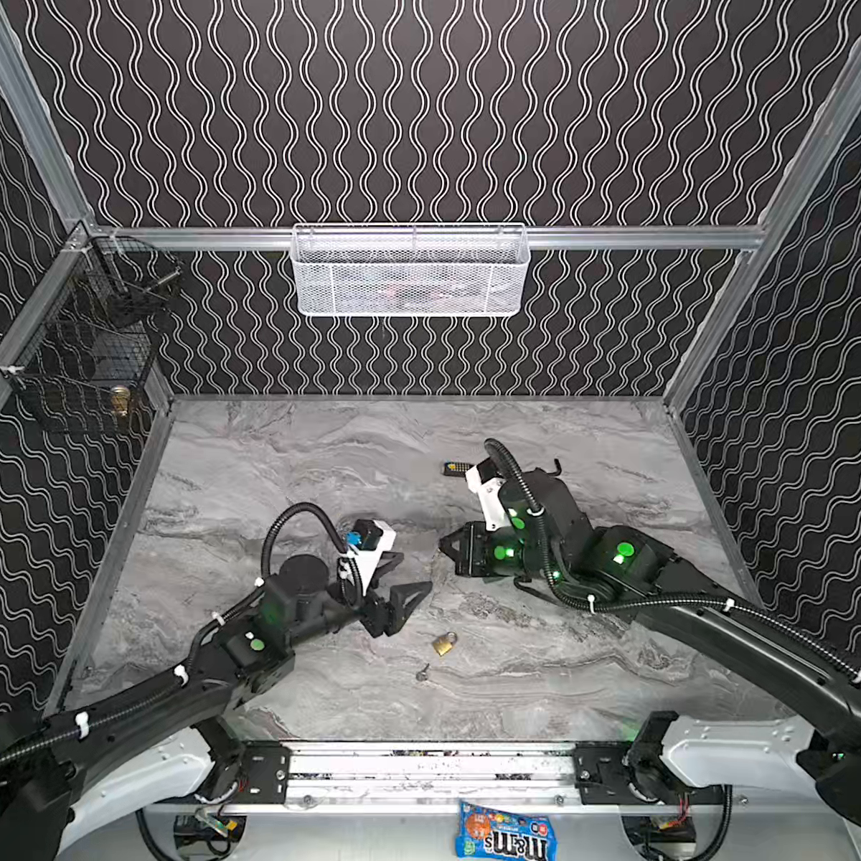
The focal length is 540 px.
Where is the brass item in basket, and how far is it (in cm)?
(120, 392), 82.8 cm
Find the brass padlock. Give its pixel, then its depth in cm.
(443, 644), 86.8 cm
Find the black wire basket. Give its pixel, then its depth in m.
(85, 350), 0.954 m
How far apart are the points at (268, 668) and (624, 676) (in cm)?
57.8
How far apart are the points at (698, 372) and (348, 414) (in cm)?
76.8
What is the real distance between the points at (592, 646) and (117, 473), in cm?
94.3
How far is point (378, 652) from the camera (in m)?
0.87
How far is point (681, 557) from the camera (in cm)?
50.7
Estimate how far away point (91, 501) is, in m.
0.98
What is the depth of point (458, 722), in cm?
80.4
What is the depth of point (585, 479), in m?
1.09
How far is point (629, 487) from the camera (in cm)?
106.7
